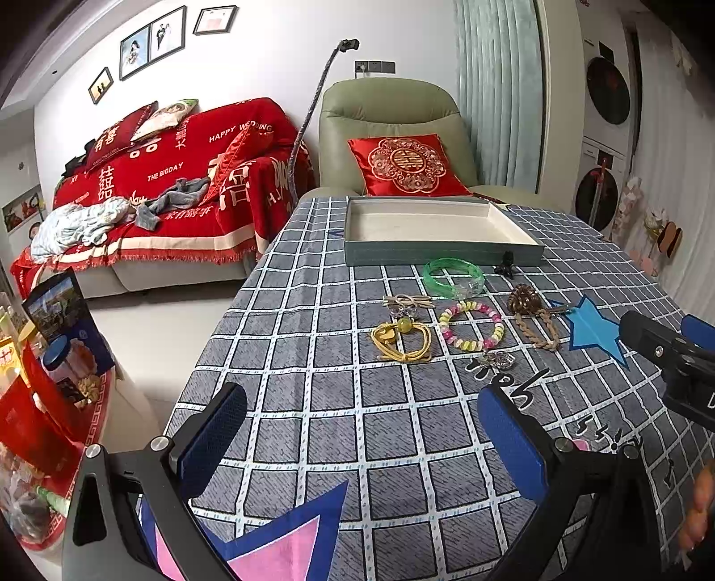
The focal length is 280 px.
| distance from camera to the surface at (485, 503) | 12 cm |
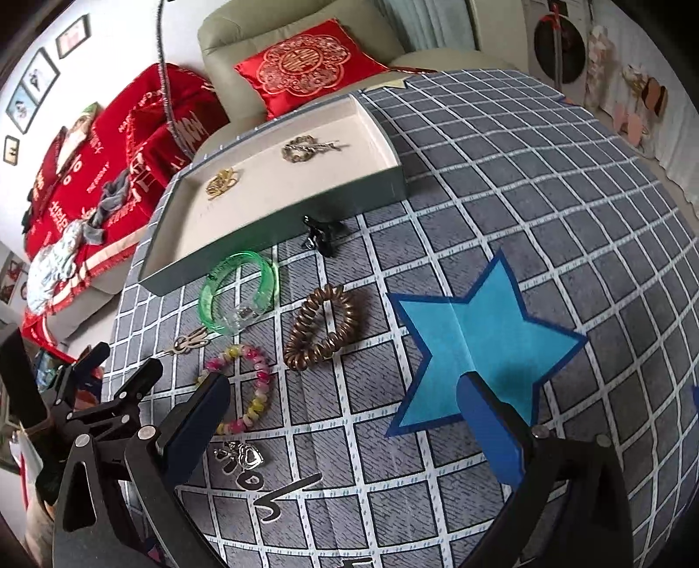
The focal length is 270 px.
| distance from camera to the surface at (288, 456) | 14 cm |
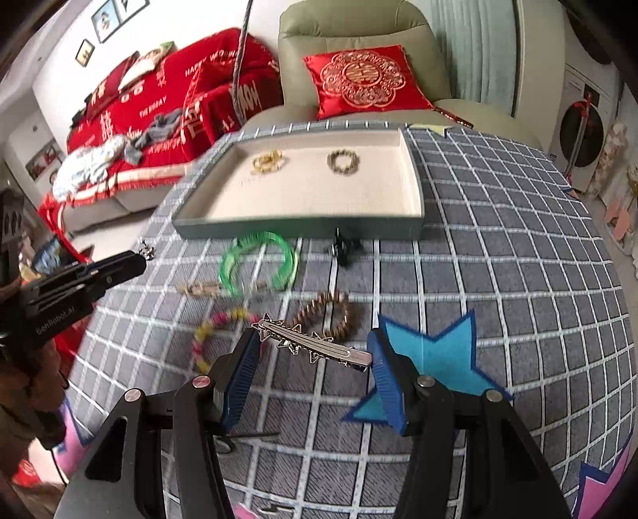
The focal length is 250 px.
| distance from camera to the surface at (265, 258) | 25 cm |
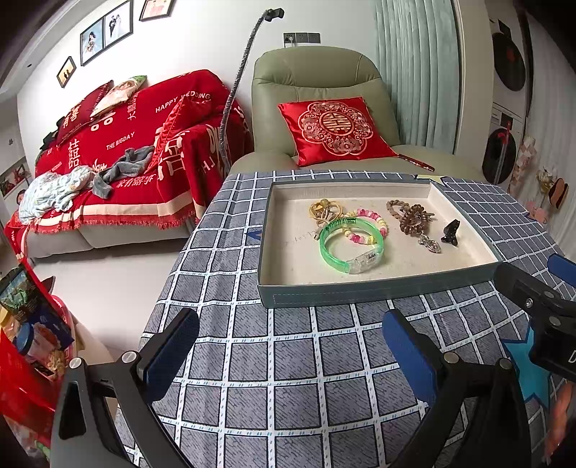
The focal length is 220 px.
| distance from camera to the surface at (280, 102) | 90 cm |
